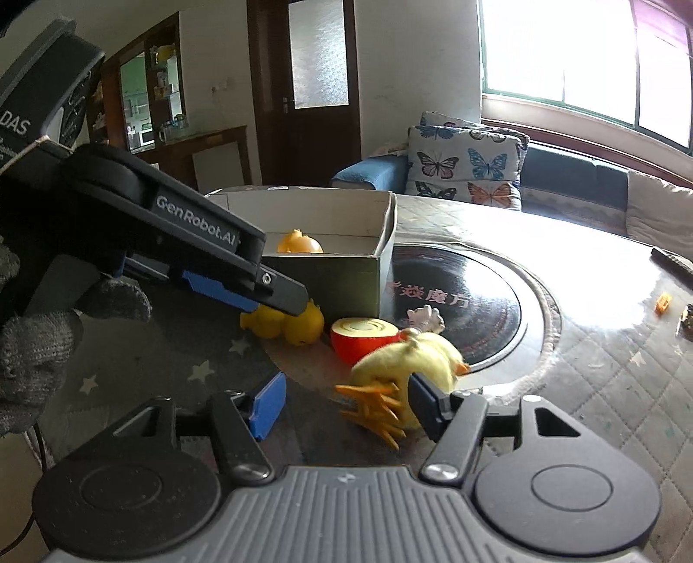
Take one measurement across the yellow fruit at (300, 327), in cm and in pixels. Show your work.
True size ≈ 3.5 cm
Endpoints: (285, 338), (322, 314)
Size in pixels = sqrt((322 - 285)^2 + (338 - 314)^2) = 44 px
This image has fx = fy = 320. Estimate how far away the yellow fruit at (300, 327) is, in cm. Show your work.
Distance from the camera = focal length * true size / size in pixels = 320 * 3.5 / 44 = 25.5 cm
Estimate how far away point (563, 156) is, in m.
1.352
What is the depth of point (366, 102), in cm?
176.3
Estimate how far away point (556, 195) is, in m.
1.437
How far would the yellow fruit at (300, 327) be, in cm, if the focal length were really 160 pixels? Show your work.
Distance from the camera = focal length * true size / size in pixels = 160 * 3.5 / 44 = 12.7 cm
